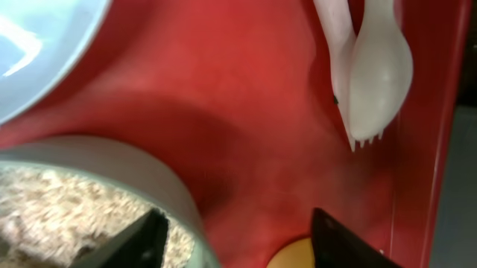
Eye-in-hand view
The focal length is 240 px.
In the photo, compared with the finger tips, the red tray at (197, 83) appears higher.
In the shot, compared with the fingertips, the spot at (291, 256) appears lower.
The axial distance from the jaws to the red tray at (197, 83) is 3 cm.
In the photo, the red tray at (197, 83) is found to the left of the gripper.
